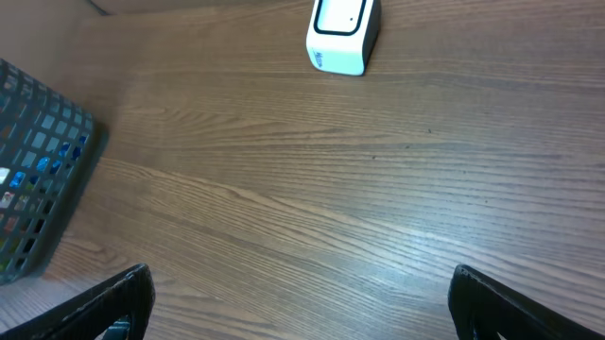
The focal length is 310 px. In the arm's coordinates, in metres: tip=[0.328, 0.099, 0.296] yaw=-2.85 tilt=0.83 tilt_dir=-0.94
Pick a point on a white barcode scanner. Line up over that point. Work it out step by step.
White barcode scanner: at (345, 19)
Going straight down, the gripper lands at: (388, 279)
Offset right in the image ≈ -0.022 m
Offset up in the image ≈ 0.344 m
Image right, in the arm's axes = (cos(yaw), sin(yaw)) = (cos(-2.85), sin(-2.85)) = (-0.958, -0.287)
Image up, in the arm's axes = (-sin(yaw), cos(yaw)) = (0.287, -0.958)
Move = offset right × image right + offset up × image up = -0.022 × (-0.958, -0.287) + 0.344 × (0.287, -0.958) = (0.120, -0.323) m
New position = tip + move = (0.328, 0.099) + (0.120, -0.323) = (0.448, -0.224) m
Distance to move = √(0.120² + (-0.323)²) = 0.345 m
Already lined up (within 0.02 m)? 0.345 ≥ 0.02, so no
